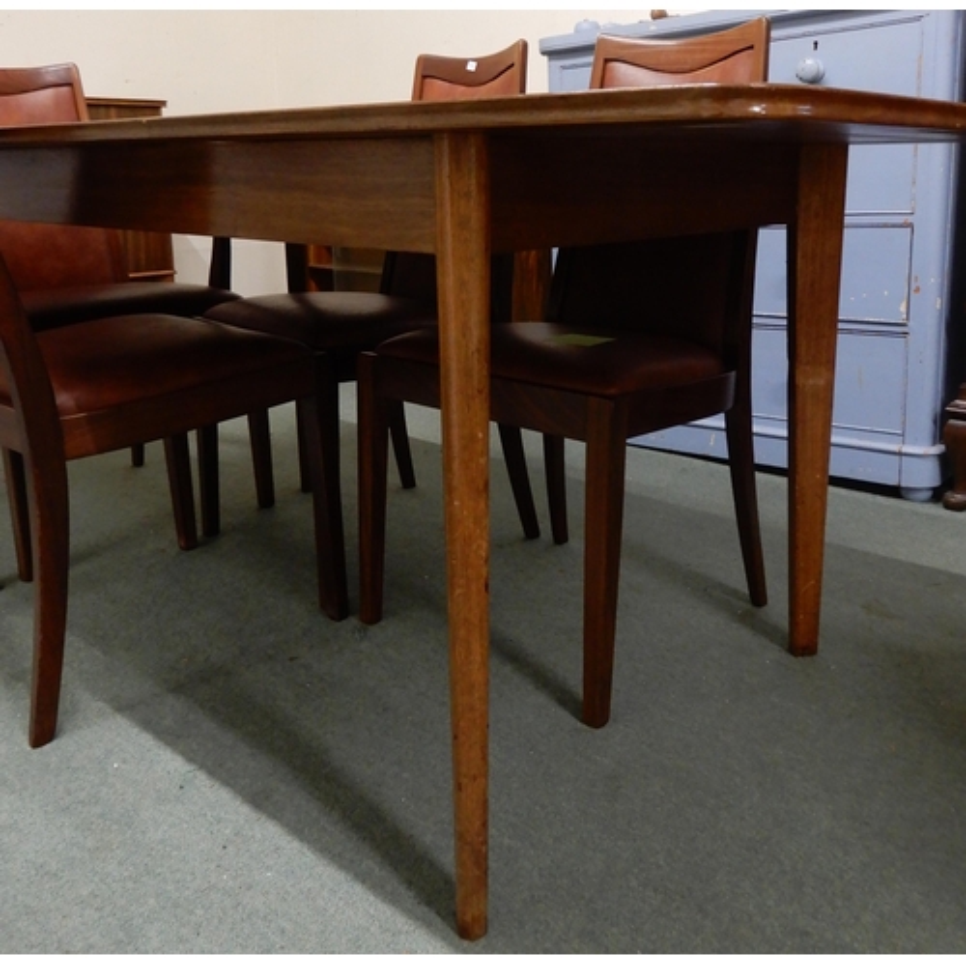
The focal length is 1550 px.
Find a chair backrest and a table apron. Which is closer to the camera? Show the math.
Chair backrest: pixel (677, 263), depth: about 207.5 cm
Table apron: pixel (634, 188), depth: about 163.2 cm
Compare the depths: 163.2 < 207.5
Closer: table apron
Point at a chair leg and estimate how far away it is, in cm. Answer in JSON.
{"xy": [603, 555], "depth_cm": 182.9}
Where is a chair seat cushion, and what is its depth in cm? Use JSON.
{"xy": [578, 358], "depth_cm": 188.5}
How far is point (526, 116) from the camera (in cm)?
137.1
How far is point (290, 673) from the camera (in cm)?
202.2
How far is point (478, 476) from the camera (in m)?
1.51
